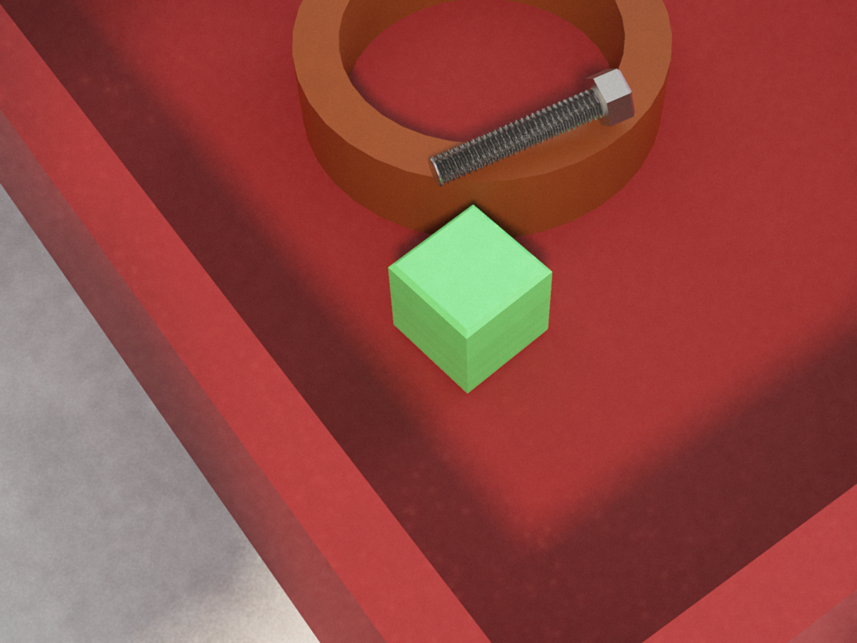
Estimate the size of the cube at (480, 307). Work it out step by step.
True span ≈ 3.6 cm
Opposite edges: (425, 239), (517, 353)
Apparent span = sqrt((517 - 425)^2 + (353 - 239)^2) = 146 px
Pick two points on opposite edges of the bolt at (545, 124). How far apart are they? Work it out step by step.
True span ≈ 5.2 cm
Opposite edges: (432, 173), (629, 88)
Apparent span = sqrt((629 - 432)^2 + (173 - 88)^2) = 215 px
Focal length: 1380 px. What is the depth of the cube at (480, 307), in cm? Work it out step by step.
Distance = focal length * true span / apparent span = 1380 * 3.6 / 146 = 34.0 cm
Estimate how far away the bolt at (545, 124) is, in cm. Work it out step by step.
Distance = focal length * true span / apparent span = 1380 * 5.2 / 215 = 33.4 cm
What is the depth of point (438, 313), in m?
0.315
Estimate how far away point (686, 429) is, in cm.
32.6
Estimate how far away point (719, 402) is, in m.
0.330
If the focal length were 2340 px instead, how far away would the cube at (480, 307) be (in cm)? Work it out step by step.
Distance = focal length * true span / apparent span = 2340 * 3.6 / 146 = 57.7 cm
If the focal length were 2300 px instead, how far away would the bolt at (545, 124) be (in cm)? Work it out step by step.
Distance = focal length * true span / apparent span = 2300 * 5.2 / 215 = 55.6 cm
